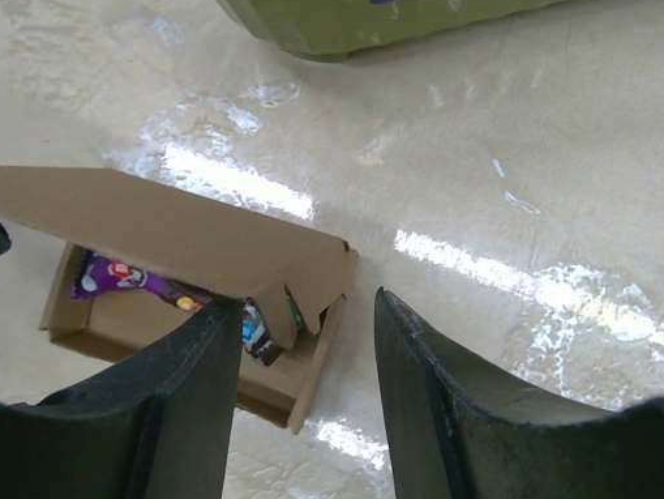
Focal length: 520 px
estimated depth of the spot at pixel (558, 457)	4.7 centimeters.
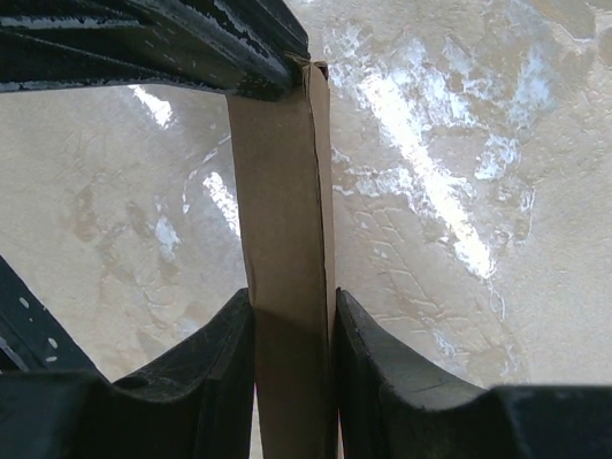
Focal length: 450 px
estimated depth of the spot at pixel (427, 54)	18.7 centimeters.
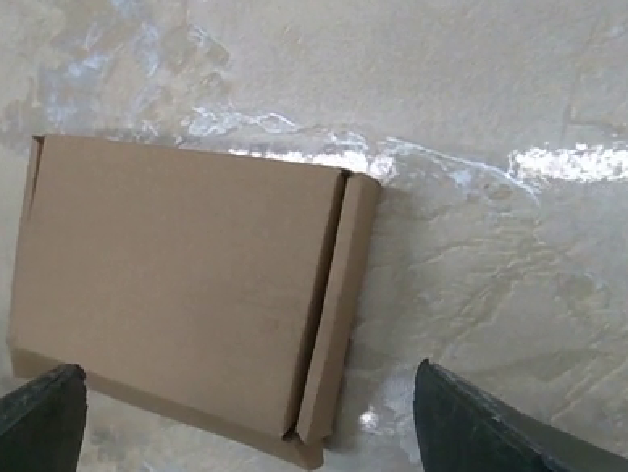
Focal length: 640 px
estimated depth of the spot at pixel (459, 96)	20.2 centimeters.
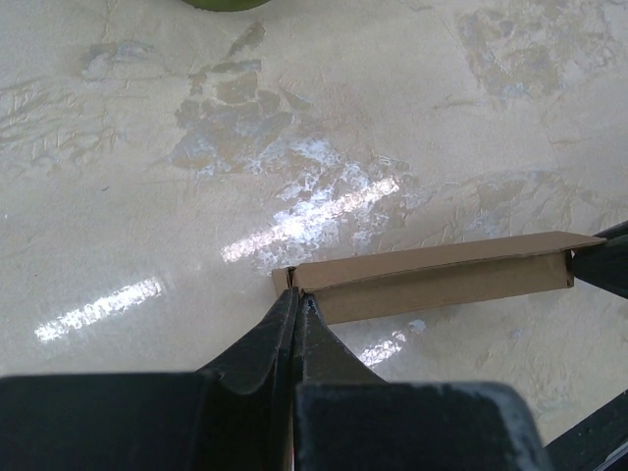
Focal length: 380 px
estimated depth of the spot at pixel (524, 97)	28.8 centimeters.
